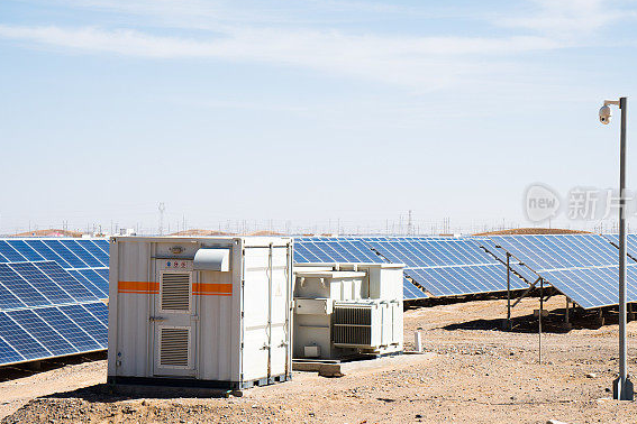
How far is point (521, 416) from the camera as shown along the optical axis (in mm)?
14896

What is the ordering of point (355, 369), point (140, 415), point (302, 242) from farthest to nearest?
1. point (302, 242)
2. point (355, 369)
3. point (140, 415)

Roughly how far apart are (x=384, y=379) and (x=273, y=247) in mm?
3682

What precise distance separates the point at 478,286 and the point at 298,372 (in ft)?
71.0

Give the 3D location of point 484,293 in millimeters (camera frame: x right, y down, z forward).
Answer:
(7271, 3563, 40071)

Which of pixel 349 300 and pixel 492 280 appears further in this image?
pixel 492 280

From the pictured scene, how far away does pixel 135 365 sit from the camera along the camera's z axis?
54.6 ft

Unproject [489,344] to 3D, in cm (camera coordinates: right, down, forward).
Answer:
(476, 371, 2553)

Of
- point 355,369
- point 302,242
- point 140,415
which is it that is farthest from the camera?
point 302,242

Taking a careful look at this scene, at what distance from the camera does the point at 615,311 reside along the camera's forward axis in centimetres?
3510

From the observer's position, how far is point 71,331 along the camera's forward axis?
871 inches

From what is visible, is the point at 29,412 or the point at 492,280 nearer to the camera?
the point at 29,412

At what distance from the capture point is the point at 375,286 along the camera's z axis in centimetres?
2121

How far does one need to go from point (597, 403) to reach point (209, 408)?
6.62 meters

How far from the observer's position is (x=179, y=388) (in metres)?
16.2

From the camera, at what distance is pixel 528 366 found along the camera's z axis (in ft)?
68.4

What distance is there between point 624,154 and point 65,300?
48.2 feet

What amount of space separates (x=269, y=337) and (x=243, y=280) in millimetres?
1433

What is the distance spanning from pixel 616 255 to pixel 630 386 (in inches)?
971

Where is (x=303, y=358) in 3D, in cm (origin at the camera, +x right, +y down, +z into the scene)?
(-31, 315, 1974)

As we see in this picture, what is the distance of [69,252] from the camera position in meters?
32.1

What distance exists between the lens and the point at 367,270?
21.2 m
